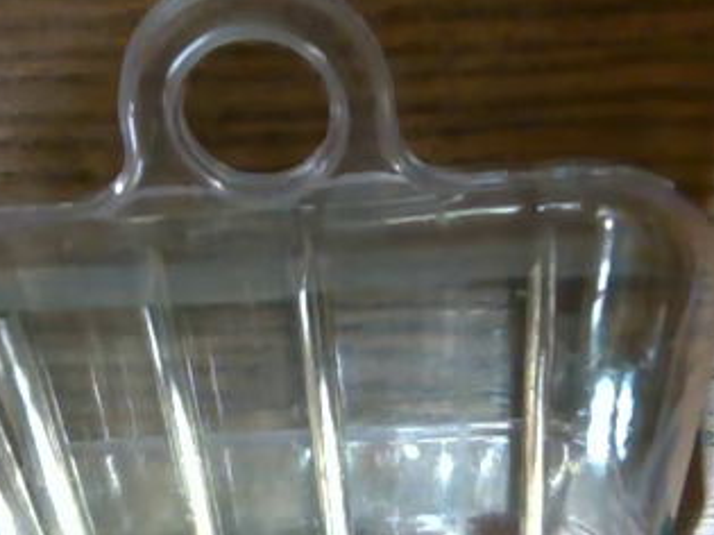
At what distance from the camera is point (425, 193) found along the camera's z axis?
0.235ft

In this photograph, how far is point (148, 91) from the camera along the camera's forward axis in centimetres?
6.9

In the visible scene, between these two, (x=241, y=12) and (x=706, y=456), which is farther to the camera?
(x=706, y=456)

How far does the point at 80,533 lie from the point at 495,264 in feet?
0.175

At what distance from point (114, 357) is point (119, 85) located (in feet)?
0.089

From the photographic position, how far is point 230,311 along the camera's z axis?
74 millimetres

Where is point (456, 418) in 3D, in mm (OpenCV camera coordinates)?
(11, 16, 80)

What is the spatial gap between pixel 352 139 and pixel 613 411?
4.1 centimetres

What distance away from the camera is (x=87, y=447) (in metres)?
0.077

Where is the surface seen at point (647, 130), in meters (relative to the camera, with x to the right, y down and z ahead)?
(0.028, -0.013, 0.073)

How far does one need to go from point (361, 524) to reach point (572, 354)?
0.099ft

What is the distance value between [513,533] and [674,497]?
1.00 inches

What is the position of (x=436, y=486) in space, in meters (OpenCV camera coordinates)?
(0.009, 0.025, 0.082)

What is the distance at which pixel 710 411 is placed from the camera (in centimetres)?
9.0

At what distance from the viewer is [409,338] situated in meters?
0.077

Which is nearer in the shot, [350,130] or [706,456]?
[350,130]

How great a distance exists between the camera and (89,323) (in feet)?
0.238

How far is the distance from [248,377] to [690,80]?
0.052 metres

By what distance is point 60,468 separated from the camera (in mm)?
77

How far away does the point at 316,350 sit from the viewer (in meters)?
0.076
